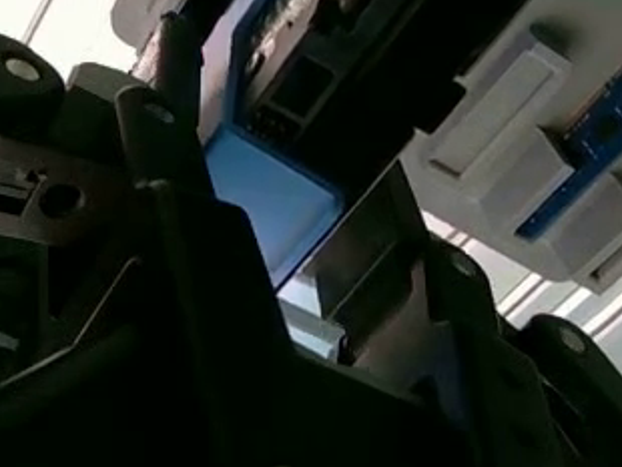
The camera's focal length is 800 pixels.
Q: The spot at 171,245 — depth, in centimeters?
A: 8.7 centimeters.
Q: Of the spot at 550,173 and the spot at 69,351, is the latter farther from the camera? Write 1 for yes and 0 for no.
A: 0
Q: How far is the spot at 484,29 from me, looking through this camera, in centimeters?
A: 10.7 centimeters.
